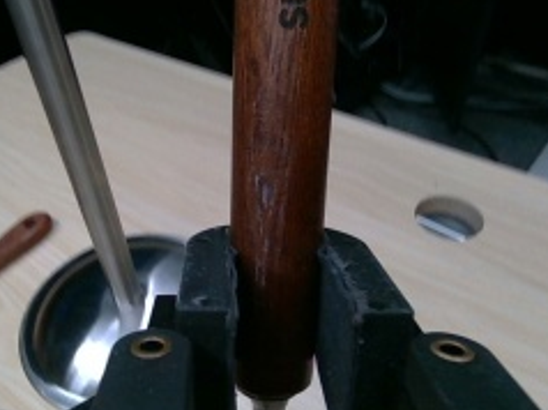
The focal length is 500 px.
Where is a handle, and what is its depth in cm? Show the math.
Position in the image: (284, 127)
Endpoints: (230, 175), (324, 178)
Span in the image = √((324 - 230)² + (178 - 175)²) = 94 px
Actual span ≈ 1.6 cm
Depth = focal length · actual span / span in the image = 500 · 1.6 / 94 = 8.5 cm
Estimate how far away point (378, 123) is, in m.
1.70
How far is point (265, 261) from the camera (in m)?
0.09
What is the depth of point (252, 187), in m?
0.09
